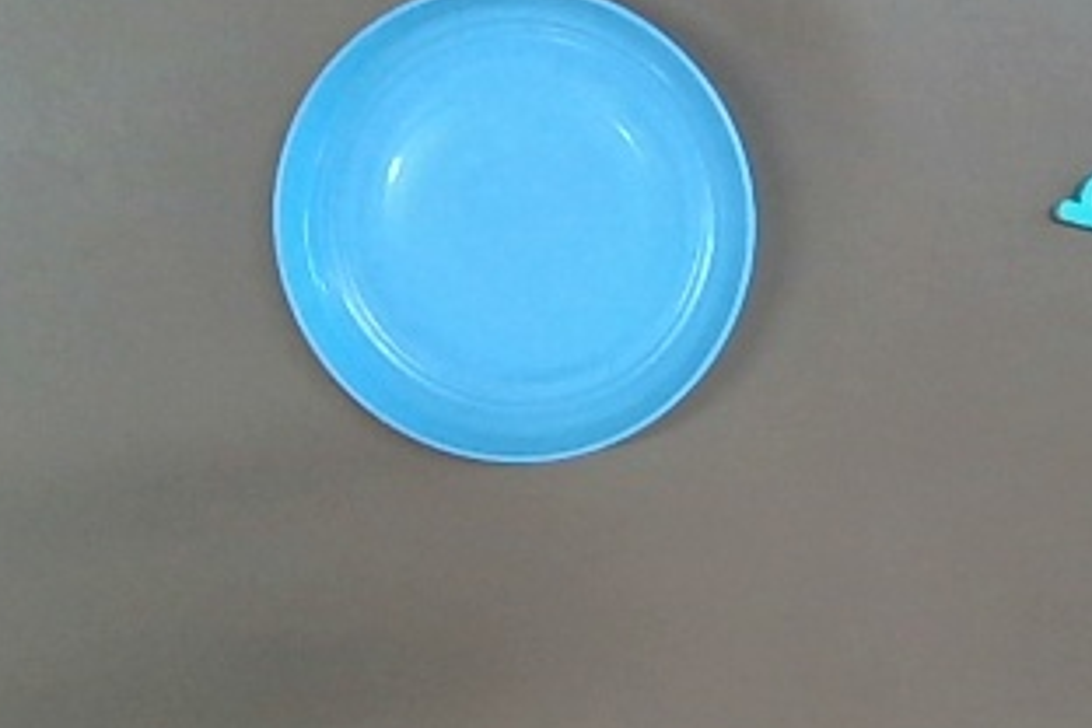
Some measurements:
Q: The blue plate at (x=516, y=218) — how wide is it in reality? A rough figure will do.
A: 197 mm
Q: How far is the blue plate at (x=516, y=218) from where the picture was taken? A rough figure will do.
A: 574 mm
